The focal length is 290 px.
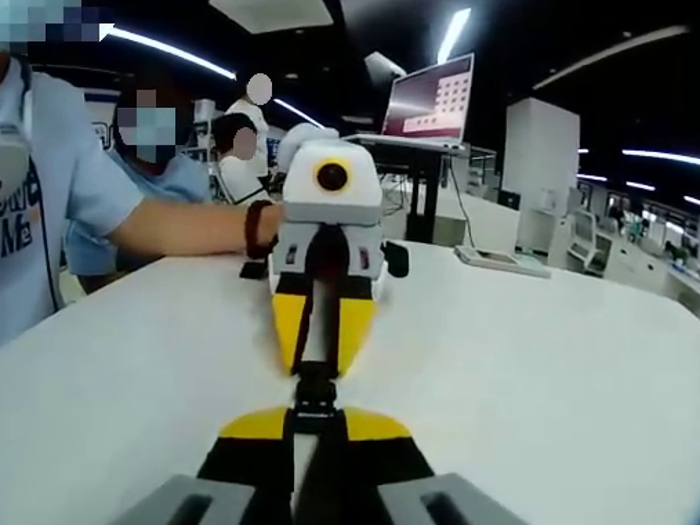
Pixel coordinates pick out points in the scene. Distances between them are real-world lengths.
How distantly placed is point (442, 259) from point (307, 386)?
1.051 feet

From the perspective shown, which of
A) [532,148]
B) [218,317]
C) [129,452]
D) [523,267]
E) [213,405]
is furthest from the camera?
[532,148]

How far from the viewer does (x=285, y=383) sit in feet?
0.472

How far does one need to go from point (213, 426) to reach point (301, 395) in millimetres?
45

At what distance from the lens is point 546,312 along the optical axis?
0.852 feet

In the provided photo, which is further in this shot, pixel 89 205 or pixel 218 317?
pixel 89 205

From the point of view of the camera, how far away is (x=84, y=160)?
24.2cm

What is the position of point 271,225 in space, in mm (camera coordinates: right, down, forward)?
(-89, -43, 323)

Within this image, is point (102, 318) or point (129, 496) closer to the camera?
point (129, 496)

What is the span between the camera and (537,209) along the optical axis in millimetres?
3571

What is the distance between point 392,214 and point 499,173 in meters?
3.694

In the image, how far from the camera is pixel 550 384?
5.86 inches

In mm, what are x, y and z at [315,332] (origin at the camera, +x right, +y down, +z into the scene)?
(-23, 48, 195)

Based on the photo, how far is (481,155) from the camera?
4517 mm

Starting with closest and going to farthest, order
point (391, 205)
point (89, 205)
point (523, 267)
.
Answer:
point (89, 205) < point (523, 267) < point (391, 205)

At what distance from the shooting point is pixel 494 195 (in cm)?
439.0

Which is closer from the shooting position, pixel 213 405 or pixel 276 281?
pixel 213 405

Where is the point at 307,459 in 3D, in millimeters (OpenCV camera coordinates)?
(-15, 79, 98)

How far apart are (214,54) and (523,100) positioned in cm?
452.2

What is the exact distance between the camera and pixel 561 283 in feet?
1.198

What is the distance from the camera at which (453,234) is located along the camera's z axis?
72.79 inches

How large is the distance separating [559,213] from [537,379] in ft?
14.094

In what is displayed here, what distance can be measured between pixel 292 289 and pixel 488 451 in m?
0.143
